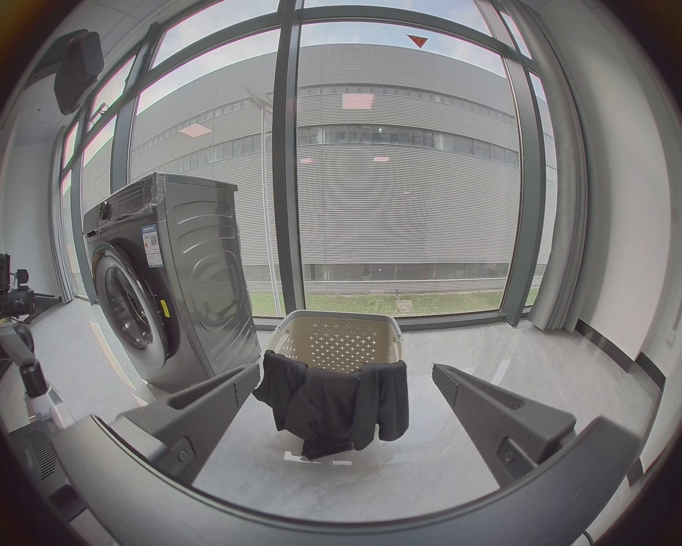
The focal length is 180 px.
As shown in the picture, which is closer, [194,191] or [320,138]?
[194,191]

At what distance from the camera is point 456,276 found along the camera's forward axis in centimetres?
103.6

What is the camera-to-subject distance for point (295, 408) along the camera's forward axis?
406mm

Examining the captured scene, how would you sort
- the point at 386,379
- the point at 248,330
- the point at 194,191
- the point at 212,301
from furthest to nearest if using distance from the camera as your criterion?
the point at 248,330
the point at 212,301
the point at 194,191
the point at 386,379

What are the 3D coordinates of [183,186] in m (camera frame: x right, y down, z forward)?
(-0.434, -0.238, 0.381)

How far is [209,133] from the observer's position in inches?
30.35

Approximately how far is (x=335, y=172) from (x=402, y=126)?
0.432m

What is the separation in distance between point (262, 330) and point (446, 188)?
1.371 m

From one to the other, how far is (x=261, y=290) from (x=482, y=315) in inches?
58.23

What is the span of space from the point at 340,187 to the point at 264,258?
57.1cm

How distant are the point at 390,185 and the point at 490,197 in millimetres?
642

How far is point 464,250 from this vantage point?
3.214 feet

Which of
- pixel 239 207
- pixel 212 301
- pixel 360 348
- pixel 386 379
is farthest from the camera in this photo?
pixel 239 207

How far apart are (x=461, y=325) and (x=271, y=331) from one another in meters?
1.224

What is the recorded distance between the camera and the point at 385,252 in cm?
99.7

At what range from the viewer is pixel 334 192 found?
89.5cm

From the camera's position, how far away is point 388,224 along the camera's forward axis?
0.945 meters

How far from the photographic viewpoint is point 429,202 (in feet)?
2.948

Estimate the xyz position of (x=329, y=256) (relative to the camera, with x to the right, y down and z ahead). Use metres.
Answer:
(-0.067, -0.094, 1.008)

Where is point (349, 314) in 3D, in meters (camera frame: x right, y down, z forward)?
(0.028, 0.141, 0.630)

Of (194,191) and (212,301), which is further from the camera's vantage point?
(212,301)

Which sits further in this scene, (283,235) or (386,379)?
(283,235)

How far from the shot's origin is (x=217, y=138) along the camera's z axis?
2.577 ft
